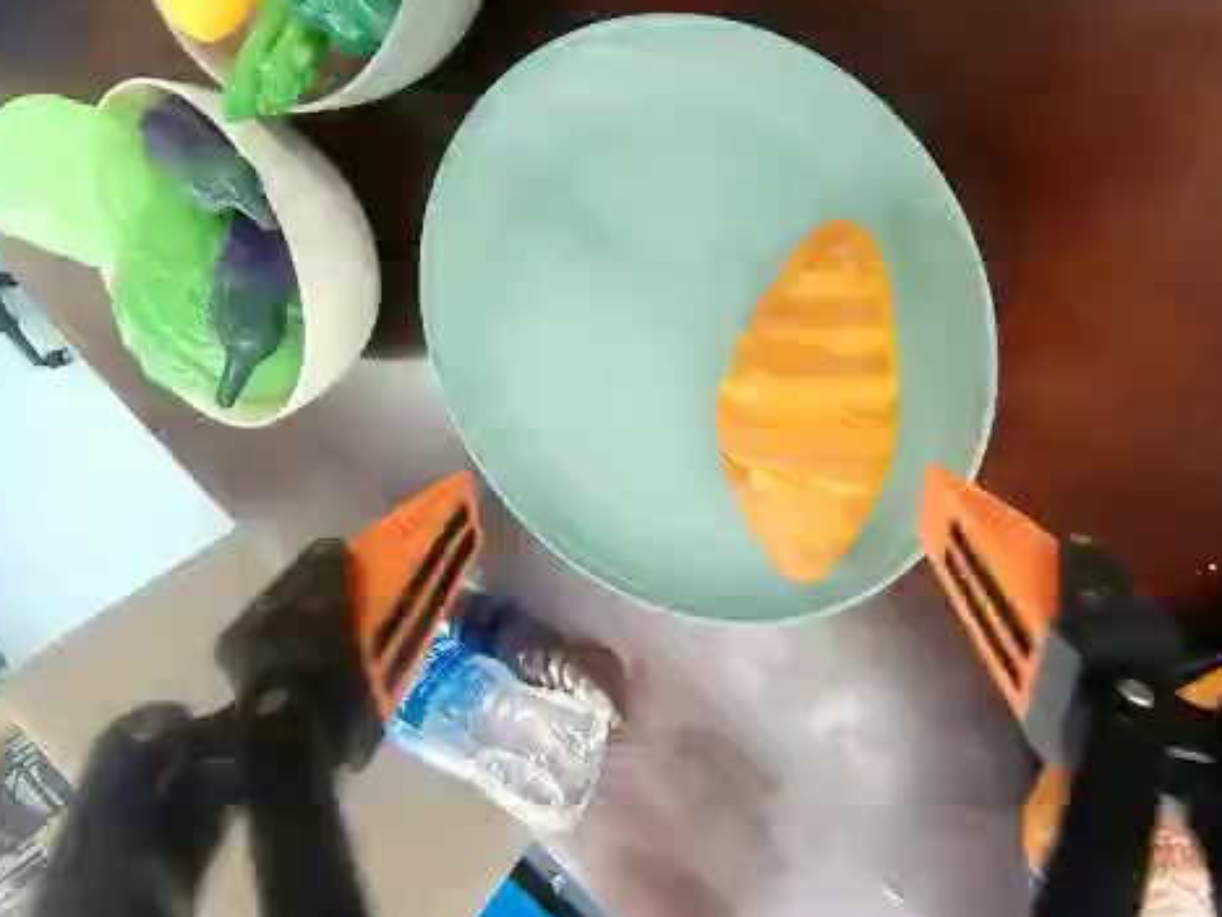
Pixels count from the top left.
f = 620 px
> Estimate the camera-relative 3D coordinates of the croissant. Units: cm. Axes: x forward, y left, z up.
21.1, -4.0, -1.1
